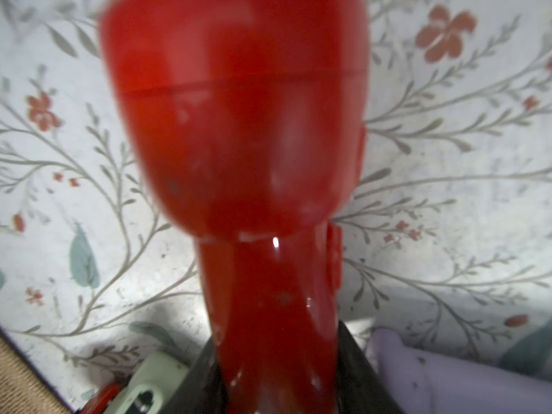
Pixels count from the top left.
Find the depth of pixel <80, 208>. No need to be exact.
about 99 millimeters
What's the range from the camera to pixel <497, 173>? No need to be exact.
about 74 millimeters
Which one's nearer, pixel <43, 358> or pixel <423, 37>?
pixel <423, 37>
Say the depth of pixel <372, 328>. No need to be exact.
about 99 millimeters
